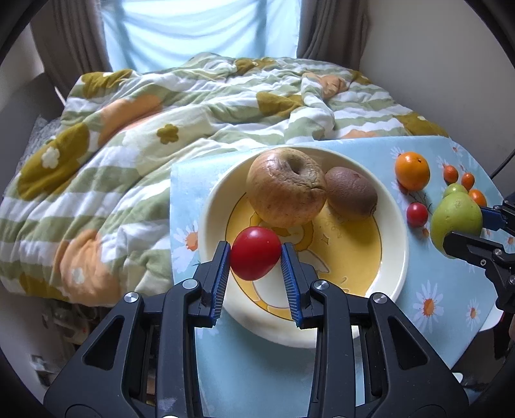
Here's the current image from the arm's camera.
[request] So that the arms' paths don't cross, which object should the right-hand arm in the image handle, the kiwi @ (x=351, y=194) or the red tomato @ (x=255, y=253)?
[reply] The kiwi.
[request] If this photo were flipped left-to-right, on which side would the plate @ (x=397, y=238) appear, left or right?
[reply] Left.
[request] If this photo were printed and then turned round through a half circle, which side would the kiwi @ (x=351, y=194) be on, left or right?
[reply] Left.
